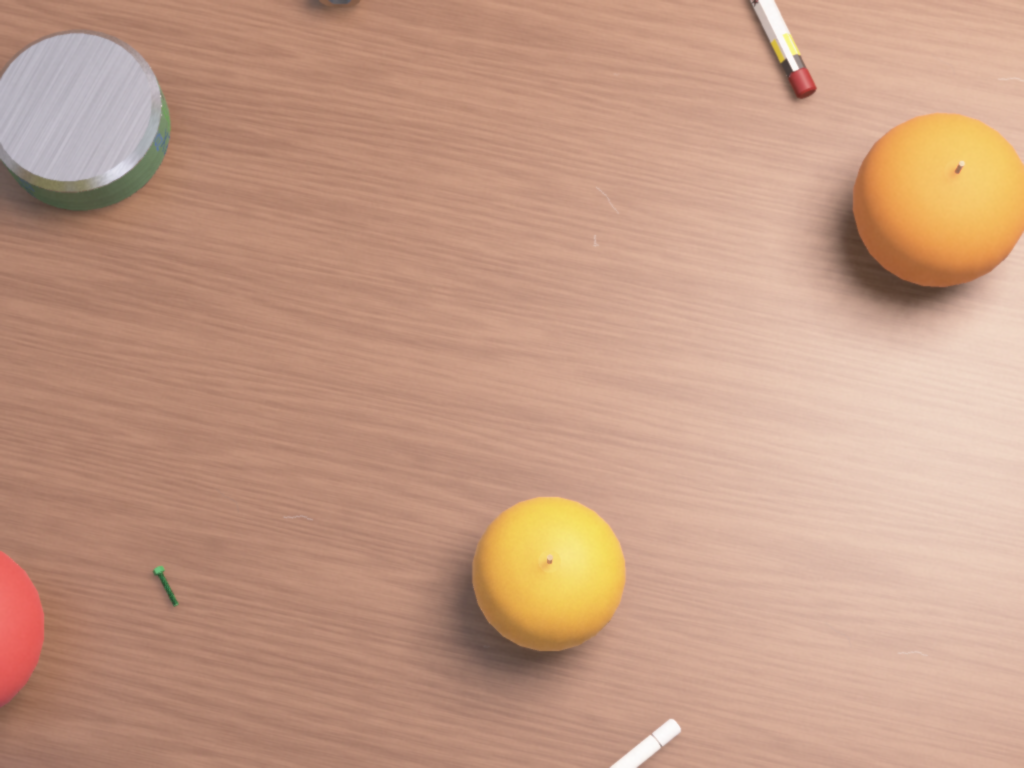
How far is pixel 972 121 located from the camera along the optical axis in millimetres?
932

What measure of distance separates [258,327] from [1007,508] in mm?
371

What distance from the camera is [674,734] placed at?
3.005 ft

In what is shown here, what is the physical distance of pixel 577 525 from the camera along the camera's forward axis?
2.912 feet

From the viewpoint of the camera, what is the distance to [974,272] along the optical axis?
0.931m

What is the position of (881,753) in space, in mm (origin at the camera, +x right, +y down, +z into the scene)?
(170, 170, 919)

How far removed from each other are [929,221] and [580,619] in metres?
0.242

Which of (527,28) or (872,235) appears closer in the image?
(872,235)

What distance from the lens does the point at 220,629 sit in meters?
0.936

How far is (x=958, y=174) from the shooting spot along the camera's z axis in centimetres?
91.1

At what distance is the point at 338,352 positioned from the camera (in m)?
0.970

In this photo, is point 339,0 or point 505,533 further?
point 339,0

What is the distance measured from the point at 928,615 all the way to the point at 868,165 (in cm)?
21.3

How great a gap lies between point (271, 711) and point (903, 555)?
0.306 metres

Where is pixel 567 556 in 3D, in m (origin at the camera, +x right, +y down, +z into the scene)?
(0.024, 0.076, 0.879)

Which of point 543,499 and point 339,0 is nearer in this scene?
point 543,499

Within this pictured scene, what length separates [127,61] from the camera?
972 mm
